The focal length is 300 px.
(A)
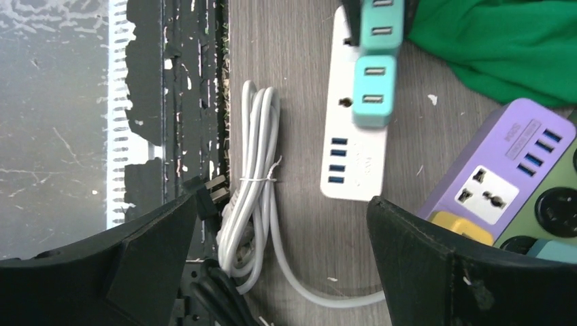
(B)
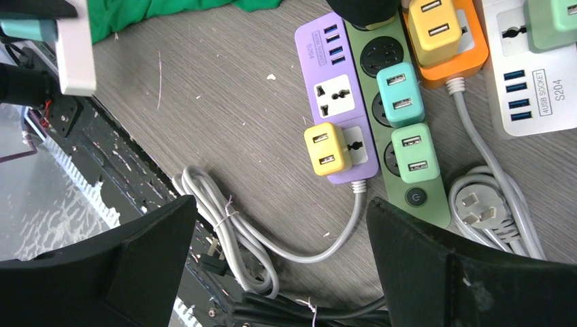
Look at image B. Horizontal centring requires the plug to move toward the left.
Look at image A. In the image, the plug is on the right.
